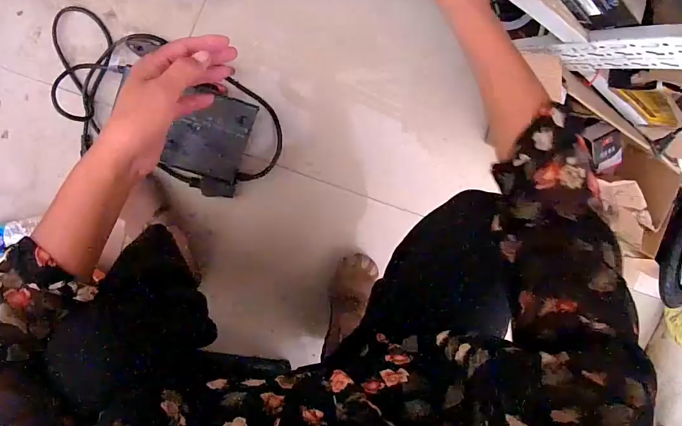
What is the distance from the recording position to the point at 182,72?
282mm

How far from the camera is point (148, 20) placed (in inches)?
21.23

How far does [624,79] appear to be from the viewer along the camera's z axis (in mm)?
553

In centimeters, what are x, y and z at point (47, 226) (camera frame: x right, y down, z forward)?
(-23.3, 1.7, 25.4)

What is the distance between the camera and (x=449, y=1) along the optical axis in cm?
33.2

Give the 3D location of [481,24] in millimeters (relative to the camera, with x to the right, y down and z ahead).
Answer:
(135, -171, 322)

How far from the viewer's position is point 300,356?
0.765 m

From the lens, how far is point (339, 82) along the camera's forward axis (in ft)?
2.254

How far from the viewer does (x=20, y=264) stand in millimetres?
241

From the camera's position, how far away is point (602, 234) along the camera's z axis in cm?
28.2

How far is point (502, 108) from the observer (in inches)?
13.04

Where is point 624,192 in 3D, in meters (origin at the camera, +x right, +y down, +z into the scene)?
(0.668, -0.028, 0.756)

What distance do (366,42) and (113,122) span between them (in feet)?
1.699
